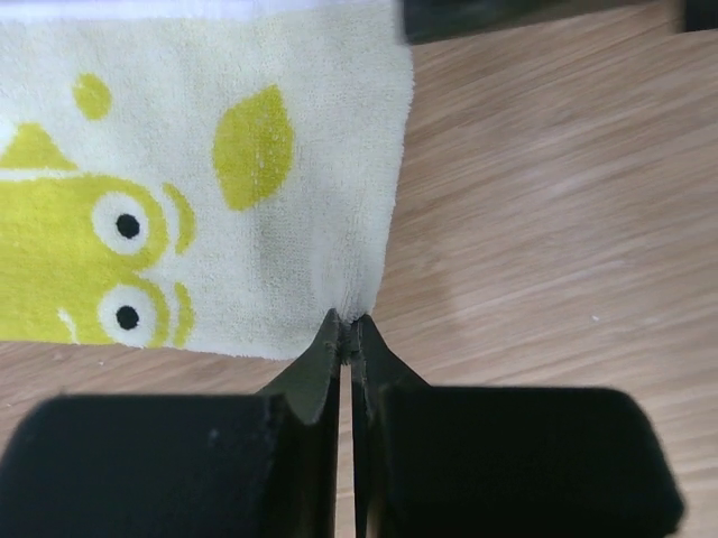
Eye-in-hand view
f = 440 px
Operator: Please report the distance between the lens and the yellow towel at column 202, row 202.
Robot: Approximately 15.7 cm
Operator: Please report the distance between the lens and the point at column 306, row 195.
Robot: Approximately 15.3 cm
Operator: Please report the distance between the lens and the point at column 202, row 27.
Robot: Approximately 14.1 cm
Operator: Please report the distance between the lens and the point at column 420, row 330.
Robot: Approximately 17.4 cm
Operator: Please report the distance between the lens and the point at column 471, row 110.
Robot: Approximately 14.8 cm
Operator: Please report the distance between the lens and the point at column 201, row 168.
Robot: Approximately 15.3 cm
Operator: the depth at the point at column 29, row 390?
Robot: Approximately 20.6 cm
